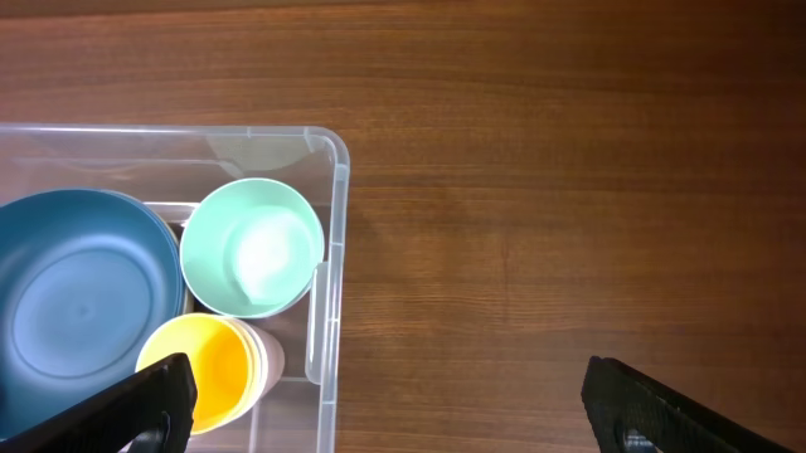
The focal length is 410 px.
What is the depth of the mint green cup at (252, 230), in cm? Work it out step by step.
True size ≈ 12.0 cm
Edges: (252, 179), (252, 317)
Size in pixels = 317 - 179 = 138 px
Distance = focal length × true size / size in pixels = 410 × 12.0 / 138 = 35.7 cm
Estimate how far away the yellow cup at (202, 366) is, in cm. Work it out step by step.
True size ≈ 7.8 cm
Edges: (165, 323), (242, 412)
Size in pixels = √((242 - 165)² + (412 - 323)²) = 118 px
Distance = focal length × true size / size in pixels = 410 × 7.8 / 118 = 27.1 cm
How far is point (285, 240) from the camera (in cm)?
38.8
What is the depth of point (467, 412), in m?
0.373
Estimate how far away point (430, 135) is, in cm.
44.5
